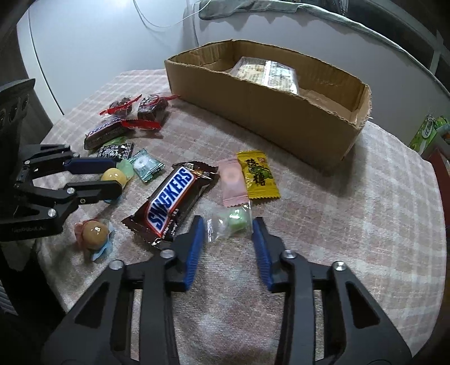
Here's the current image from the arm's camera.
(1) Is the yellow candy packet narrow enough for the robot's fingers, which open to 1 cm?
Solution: no
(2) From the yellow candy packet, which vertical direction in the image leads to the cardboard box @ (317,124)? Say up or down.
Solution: up
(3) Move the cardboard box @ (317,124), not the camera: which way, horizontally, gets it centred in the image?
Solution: left
